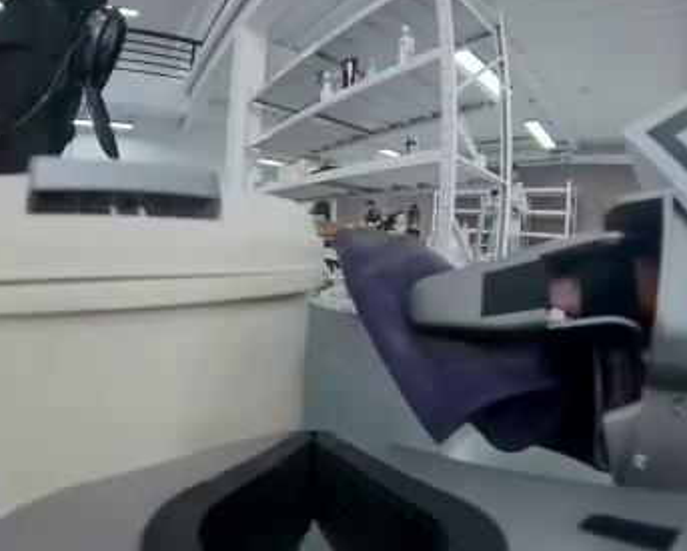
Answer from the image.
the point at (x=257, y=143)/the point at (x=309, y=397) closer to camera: The point at (x=309, y=397).
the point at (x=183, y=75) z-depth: 14 feet.
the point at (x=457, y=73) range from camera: 4 feet.
